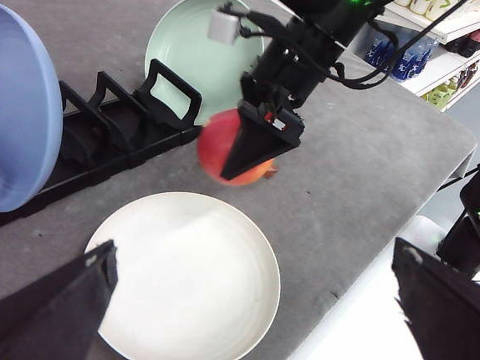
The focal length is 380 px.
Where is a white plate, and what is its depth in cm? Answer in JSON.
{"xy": [197, 293], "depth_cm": 40.1}
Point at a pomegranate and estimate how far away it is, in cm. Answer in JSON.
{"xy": [220, 130], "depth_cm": 39.2}
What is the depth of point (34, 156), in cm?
36.6
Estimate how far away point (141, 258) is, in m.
0.408
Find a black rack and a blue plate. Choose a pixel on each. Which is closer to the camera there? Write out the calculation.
Black rack: at (104, 147), depth ≈ 46.5 cm
Blue plate: at (19, 96), depth ≈ 37.8 cm
Depths: 37.8 < 46.5
Answer: blue plate
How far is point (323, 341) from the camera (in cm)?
41.1
